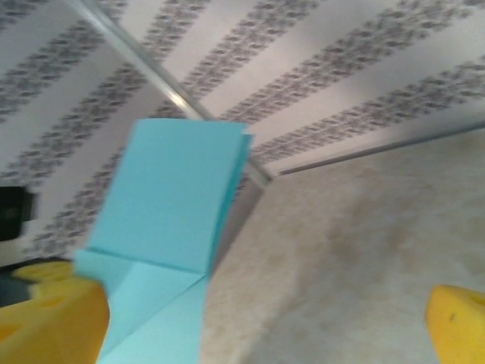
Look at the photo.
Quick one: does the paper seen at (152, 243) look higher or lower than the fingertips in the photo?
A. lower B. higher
B.

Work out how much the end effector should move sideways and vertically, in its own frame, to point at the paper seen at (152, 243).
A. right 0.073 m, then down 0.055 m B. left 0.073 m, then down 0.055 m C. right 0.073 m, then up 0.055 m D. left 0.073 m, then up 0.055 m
B.

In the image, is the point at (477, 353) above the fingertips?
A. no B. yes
A.

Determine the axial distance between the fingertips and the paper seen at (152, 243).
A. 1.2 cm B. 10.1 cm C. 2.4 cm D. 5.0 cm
B.

